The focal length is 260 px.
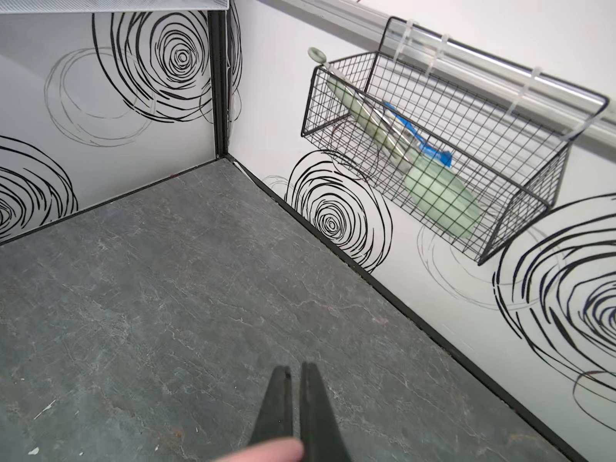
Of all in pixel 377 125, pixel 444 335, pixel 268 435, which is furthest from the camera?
pixel 444 335

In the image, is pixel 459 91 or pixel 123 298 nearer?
pixel 459 91

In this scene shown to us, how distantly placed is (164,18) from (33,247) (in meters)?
0.511

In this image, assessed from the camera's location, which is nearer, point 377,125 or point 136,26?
point 377,125

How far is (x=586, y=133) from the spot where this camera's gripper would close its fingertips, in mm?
396

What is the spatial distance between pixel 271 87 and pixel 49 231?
56.4cm

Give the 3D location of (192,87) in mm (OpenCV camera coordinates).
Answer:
(-302, -349, 653)

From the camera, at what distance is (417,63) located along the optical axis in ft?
1.215

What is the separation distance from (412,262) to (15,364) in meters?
0.702

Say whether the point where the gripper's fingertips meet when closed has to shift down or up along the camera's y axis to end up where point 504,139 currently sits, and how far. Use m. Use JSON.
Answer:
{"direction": "up", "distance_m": 0.161}

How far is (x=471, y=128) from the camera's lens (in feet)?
1.213

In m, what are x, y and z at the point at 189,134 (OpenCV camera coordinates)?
(-0.342, -0.258, 0.720)

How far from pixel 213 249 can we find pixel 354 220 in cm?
33.3

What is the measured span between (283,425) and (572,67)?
17.34 inches

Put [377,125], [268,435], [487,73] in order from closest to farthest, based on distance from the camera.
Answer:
1. [268,435]
2. [377,125]
3. [487,73]

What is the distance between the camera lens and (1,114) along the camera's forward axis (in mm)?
418

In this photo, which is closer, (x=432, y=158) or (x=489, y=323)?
(x=432, y=158)

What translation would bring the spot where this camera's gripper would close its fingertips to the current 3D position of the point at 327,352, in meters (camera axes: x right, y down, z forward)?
(0.042, 0.161, 0.389)

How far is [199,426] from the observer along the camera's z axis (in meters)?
0.372

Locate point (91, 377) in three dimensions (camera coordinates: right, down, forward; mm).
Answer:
(-330, 209, 374)

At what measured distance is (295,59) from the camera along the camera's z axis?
1.791 feet

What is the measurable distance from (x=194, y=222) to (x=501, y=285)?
629mm

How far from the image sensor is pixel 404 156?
11.12 inches

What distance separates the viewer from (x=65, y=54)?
0.440 m

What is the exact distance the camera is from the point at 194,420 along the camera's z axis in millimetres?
374

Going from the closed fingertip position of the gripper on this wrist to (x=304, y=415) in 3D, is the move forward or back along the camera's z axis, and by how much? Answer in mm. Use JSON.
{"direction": "back", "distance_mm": 25}

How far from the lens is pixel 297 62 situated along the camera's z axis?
546 millimetres
